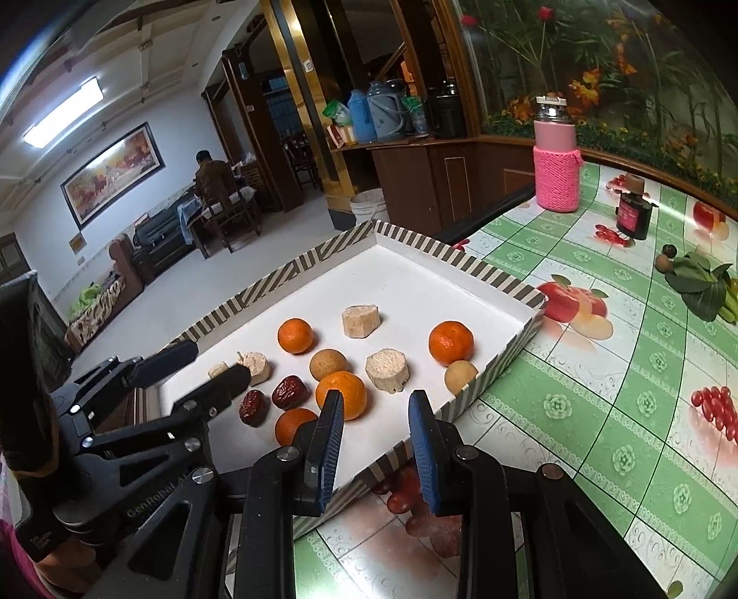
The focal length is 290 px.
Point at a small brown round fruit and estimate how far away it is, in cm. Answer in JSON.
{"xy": [462, 371], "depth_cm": 17.5}
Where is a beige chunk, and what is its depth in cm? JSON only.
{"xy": [388, 371], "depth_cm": 19.0}
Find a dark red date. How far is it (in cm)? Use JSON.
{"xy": [290, 391], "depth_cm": 19.9}
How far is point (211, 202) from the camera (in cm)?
249.2
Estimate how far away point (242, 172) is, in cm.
327.3
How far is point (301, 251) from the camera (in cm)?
226.7
